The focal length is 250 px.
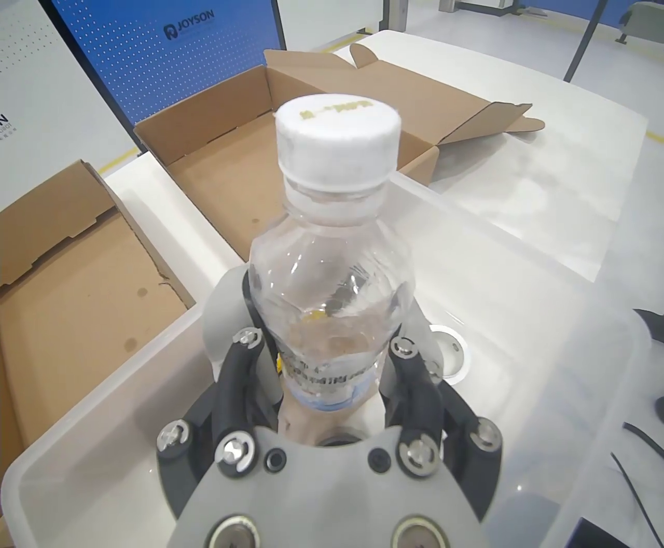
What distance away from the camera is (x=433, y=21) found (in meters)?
2.63

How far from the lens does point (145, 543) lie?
160mm

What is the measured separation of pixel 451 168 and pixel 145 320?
401mm

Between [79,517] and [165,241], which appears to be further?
[165,241]

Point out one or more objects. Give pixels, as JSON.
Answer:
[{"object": "white ring", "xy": [451, 354]}, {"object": "clear plastic bottle", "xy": [332, 259]}, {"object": "clear plastic bin", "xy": [519, 244]}]

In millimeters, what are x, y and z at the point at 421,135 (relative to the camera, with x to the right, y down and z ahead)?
(97, -154, 251)

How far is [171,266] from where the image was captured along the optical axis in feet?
0.91

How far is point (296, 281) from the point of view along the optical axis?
0.09 meters

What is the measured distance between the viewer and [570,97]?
0.40 metres

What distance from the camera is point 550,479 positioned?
0.16 metres

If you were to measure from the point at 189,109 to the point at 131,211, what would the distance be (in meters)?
0.17

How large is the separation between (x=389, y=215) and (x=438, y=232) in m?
0.04

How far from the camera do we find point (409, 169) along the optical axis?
0.23 m

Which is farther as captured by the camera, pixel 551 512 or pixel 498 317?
pixel 498 317

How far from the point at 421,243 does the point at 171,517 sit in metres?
0.28

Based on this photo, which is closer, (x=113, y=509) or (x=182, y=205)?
(x=113, y=509)

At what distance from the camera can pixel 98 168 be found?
1751mm

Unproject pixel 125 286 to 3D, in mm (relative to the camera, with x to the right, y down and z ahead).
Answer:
(-225, 1, 267)
